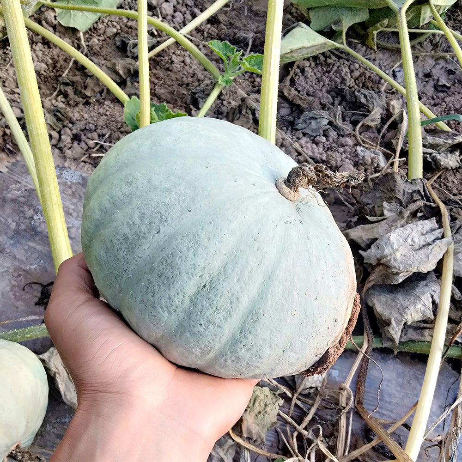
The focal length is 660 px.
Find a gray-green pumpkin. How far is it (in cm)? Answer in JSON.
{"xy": [216, 250], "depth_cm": 42.1}
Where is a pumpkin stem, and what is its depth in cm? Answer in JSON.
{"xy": [315, 178], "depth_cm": 43.8}
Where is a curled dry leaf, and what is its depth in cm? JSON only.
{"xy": [407, 251], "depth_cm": 60.8}
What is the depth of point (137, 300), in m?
0.43
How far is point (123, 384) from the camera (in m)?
0.46
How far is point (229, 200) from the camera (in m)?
0.43
